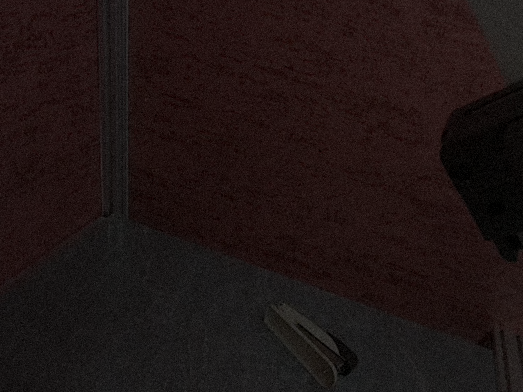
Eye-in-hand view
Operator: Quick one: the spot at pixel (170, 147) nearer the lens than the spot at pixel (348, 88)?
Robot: no
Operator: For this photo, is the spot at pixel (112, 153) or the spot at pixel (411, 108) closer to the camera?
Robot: The spot at pixel (411, 108) is nearer.
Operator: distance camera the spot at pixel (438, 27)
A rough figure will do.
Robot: Approximately 67 cm.
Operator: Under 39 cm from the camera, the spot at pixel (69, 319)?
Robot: no
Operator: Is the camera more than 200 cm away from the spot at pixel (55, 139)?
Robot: no
